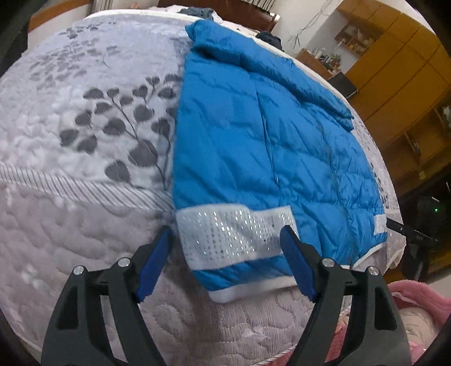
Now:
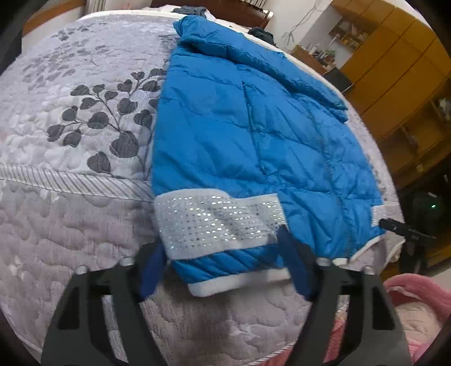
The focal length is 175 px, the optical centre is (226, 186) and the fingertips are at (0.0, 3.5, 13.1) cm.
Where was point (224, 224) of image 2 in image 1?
[245, 237]
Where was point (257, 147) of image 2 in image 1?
[272, 159]
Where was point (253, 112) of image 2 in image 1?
[268, 124]
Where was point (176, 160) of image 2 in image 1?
[200, 175]
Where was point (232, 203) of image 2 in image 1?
[252, 217]
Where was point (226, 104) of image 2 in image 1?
[242, 116]
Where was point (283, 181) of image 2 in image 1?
[296, 193]
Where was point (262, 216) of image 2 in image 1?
[277, 227]
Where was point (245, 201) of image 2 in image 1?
[262, 214]
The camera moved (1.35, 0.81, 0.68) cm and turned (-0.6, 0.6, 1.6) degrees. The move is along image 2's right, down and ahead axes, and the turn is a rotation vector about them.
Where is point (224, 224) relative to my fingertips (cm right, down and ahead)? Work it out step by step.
Match in image 1: (245, 237)
Lens distortion: small
Without the rotation = (245, 237) rotated by (0.6, -0.6, -1.6) degrees = (244, 234)
Disparity in x = 244 - 224 = 20 px
Pixels from centre = 244 - 226 = 18 px
Depth = (focal length * move right - pixels from centre * move ahead) / disparity = (175 * 1.35 - 18 * 0.68) / 20 = (236.25 - 12.24) / 20 = 224.01 / 20 = 11.2 cm
Right of the camera = (x - centre x) * depth / focal length = (224 - 226) * 11.2 / 175 = -0.1 cm
Down from the camera = (y - centre y) * depth / focal length = (224 - 186) * 11.2 / 175 = 2.4 cm
Offset = (right, down, depth) - fingertips = (-0.1, 2.4, 11.2) - (0.0, 3.5, 13.1) = (-0.1, -1.1, -1.9) cm
Is that point where the fingertips would close? maybe
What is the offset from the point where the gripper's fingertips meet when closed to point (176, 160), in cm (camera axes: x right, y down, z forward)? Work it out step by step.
Match in image 1: (200, 175)
Lens distortion: small
Without the rotation = (200, 175) rotated by (0.6, -0.6, -1.6) degrees = (198, 174)
Disparity in x = 198 - 176 = 22 px
Pixels from centre = 198 - 226 = -28 px
Depth = (focal length * move right - pixels from centre * move ahead) / disparity = (175 * 1.35 - (-28) * 0.68) / 22 = (236.25 - (-19.04)) / 22 = 255.29 / 22 = 11.6 cm
Right of the camera = (x - centre x) * depth / focal length = (176 - 226) * 11.6 / 175 = -3.3 cm
Down from the camera = (y - centre y) * depth / focal length = (160 - 186) * 11.6 / 175 = -1.7 cm
Offset = (right, down, depth) - fingertips = (-3.3, -1.7, 11.6) - (0.0, 3.5, 13.1) = (-3.3, -5.2, -1.5) cm
Is that point where the fingertips would close? no
